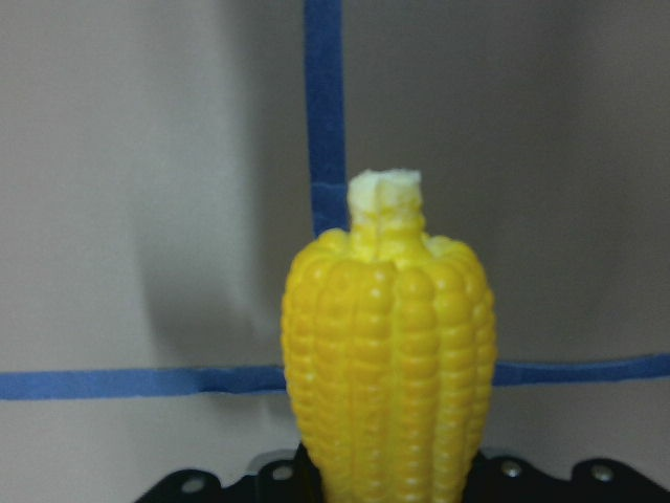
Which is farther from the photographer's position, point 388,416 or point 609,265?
point 609,265

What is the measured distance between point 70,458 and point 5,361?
0.126ft

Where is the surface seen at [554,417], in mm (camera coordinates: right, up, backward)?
(70, -53, -157)

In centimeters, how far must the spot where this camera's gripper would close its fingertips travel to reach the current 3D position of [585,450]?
7.0

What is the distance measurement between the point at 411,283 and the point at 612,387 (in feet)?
0.327

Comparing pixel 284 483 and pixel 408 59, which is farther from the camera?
pixel 408 59

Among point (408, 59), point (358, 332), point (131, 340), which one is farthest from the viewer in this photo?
point (131, 340)

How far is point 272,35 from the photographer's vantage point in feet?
0.409

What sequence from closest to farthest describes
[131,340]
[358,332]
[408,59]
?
1. [358,332]
2. [408,59]
3. [131,340]

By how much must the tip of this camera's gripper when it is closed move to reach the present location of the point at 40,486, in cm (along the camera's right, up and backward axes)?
(-11.2, -2.0, -0.1)

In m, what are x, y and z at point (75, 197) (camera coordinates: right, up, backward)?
(-0.073, 0.016, -0.136)

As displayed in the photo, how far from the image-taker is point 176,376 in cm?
15.1

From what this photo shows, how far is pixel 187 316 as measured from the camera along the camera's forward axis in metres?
0.146

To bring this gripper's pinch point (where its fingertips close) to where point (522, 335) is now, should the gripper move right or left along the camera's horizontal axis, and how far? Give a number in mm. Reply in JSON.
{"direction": "right", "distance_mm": 44}

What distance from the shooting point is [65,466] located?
0.159 metres

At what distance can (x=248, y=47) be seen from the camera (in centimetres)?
12.5

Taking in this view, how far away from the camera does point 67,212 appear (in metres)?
0.137

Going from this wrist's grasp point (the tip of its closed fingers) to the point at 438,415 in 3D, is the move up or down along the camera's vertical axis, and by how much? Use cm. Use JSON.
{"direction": "up", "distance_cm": 2.3}

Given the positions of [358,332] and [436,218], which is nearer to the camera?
[358,332]

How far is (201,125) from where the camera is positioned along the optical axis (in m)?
0.131

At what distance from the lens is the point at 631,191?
138 mm

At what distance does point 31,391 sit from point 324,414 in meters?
0.105

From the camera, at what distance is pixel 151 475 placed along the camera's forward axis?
0.528ft

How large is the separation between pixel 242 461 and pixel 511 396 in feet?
0.295

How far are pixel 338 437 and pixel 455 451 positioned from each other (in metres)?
0.025

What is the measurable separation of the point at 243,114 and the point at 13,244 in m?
0.077

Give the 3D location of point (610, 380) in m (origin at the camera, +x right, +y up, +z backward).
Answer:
(0.087, -0.040, -0.154)
